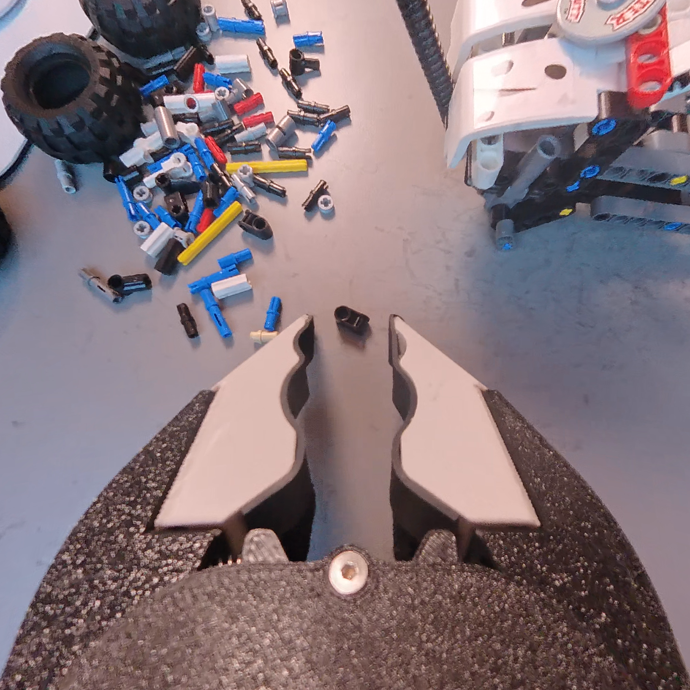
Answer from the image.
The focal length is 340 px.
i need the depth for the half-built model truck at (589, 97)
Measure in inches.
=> Roughly 3 in from the viewpoint.
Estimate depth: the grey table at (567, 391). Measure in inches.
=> Somewhere near 6 in.
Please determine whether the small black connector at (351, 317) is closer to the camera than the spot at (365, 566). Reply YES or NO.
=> NO
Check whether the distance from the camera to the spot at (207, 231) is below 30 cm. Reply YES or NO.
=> YES
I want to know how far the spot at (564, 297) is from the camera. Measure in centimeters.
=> 15 cm, roughly.
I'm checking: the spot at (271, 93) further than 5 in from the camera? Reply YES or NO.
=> YES
